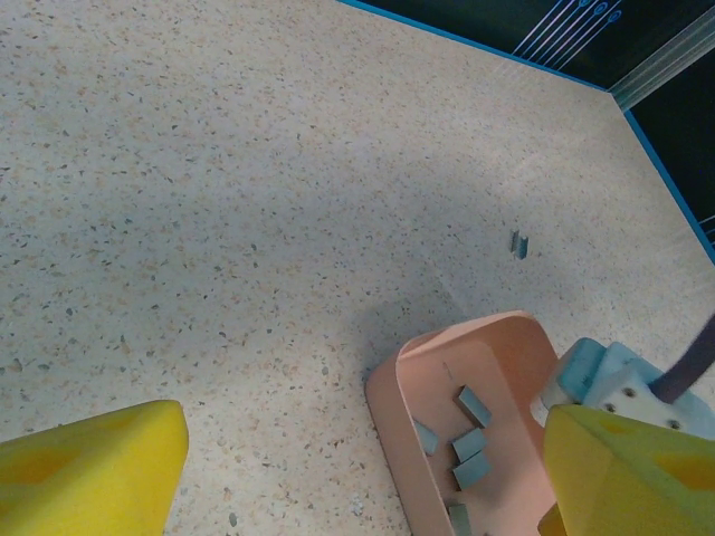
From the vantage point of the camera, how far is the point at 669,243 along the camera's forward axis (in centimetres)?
56.8

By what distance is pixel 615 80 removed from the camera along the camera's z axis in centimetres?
73.4

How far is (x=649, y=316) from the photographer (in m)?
0.46

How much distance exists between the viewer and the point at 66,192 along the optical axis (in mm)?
219

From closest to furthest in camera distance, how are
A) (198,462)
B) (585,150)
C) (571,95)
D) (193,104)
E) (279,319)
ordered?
(198,462) < (279,319) < (193,104) < (585,150) < (571,95)

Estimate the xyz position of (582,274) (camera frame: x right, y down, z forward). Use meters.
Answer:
(0.223, 0.007, 0.428)

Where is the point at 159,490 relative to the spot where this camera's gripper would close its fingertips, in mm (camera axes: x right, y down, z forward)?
(-39, 9, -10)

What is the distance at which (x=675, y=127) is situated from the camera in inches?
27.66

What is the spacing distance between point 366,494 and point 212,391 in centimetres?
9.8

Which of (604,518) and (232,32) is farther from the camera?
(232,32)

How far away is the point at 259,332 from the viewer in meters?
0.24

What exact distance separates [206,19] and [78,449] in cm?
34.0

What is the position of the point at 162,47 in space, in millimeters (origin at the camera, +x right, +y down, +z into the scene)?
(-132, -149, 291)

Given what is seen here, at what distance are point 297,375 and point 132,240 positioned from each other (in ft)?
0.37

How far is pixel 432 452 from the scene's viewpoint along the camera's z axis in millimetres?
251

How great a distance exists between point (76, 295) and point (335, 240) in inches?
5.96

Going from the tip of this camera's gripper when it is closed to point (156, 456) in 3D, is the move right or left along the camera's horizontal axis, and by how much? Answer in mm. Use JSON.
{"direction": "left", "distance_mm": 39}

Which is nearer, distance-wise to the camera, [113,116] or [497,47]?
[113,116]

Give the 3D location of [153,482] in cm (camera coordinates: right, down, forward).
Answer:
(-3.8, 4.1, 8.1)

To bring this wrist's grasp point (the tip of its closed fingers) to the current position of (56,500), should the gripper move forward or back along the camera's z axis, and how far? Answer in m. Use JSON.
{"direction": "back", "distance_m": 0.036}

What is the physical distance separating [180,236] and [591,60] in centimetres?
70.4

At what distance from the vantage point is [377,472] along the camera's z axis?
23.7cm

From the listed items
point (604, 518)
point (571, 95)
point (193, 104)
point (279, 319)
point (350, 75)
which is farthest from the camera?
point (571, 95)

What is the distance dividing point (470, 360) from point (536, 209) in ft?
0.69

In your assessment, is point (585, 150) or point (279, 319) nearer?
point (279, 319)

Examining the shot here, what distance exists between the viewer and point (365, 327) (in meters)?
0.27

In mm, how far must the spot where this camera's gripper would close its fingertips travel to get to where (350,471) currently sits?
156
